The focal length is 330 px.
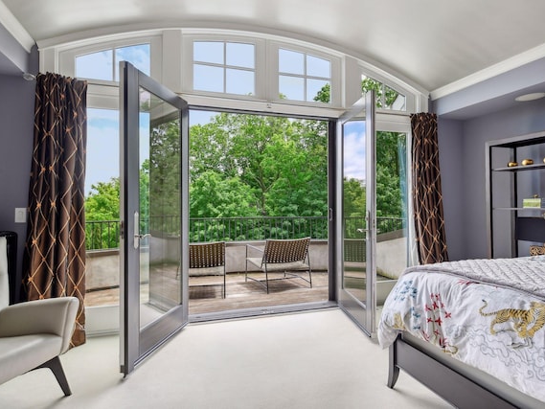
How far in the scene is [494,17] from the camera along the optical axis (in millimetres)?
2701

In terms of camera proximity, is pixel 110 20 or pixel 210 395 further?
pixel 110 20

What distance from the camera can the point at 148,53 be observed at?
3153 mm

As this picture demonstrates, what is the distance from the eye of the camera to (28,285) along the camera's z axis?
257 cm

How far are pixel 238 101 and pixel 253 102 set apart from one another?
16 cm

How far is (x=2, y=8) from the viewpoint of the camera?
2.26 metres

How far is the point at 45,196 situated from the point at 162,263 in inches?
42.6

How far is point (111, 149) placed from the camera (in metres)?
3.13

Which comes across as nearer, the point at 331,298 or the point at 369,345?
the point at 369,345

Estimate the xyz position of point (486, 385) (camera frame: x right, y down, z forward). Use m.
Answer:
(0.95, 0.80, 1.47)

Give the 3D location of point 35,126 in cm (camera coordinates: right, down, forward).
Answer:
(-194, -64, 266)

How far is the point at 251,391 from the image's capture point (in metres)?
2.05

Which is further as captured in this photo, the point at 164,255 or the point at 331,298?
the point at 331,298

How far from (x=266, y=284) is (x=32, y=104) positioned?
131 inches

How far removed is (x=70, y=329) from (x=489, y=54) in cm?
411

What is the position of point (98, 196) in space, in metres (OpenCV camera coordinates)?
(-2.08, -0.09, 3.88)

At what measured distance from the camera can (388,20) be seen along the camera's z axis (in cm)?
300

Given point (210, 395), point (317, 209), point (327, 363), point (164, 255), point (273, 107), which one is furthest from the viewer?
point (317, 209)

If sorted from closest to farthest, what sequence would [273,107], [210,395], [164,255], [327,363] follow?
[210,395] → [327,363] → [164,255] → [273,107]

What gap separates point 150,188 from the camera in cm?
265

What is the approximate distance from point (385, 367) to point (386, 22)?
2.93m

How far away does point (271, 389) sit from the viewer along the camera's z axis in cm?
207

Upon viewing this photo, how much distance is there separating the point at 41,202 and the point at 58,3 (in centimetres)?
156
